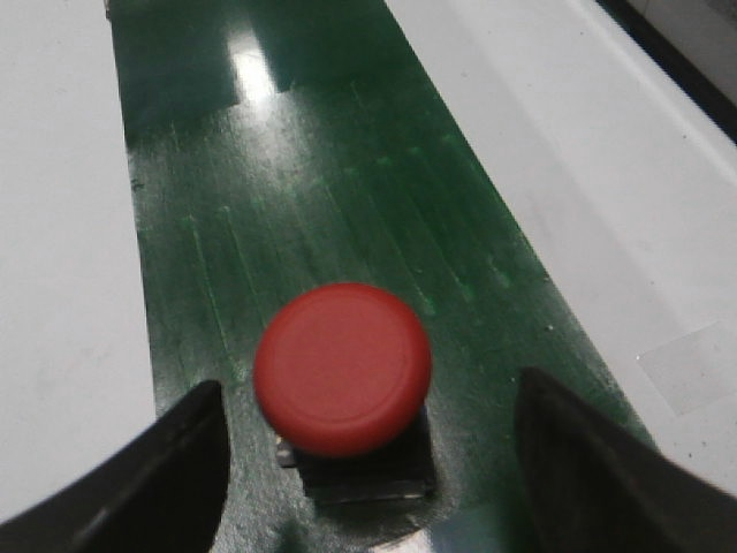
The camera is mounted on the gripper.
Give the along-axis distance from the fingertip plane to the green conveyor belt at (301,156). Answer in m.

about 0.156 m

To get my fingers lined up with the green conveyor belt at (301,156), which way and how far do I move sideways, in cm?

left by 3.3 cm

